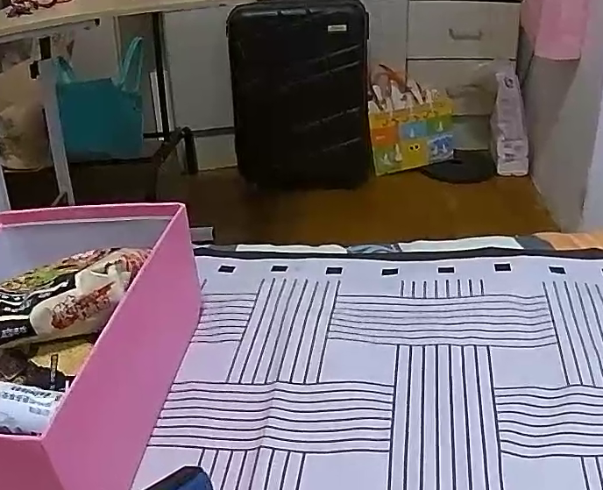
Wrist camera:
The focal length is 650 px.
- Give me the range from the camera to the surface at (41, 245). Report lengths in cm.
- 59.6 centimeters from the camera.
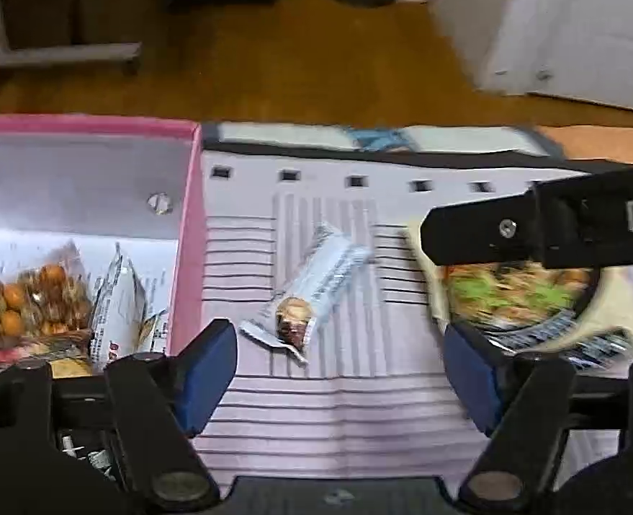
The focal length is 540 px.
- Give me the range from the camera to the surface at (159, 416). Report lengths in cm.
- 8.1 centimeters from the camera.
